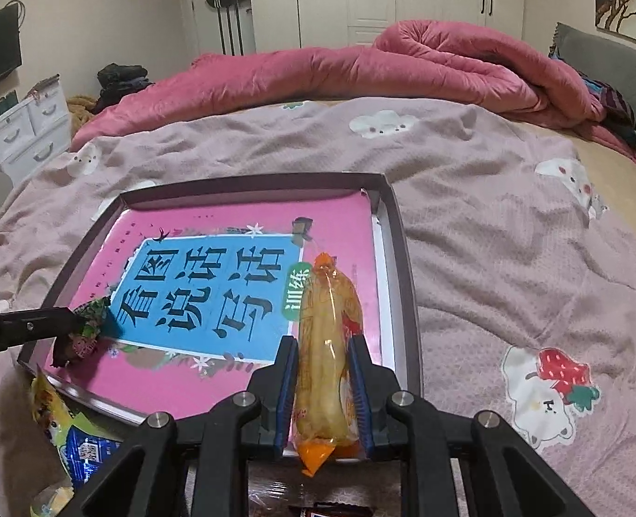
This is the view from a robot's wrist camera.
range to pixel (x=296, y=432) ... 9.9 centimetres
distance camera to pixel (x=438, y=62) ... 62.8 centimetres
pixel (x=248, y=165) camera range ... 31.5 centimetres
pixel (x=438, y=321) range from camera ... 17.4 centimetres
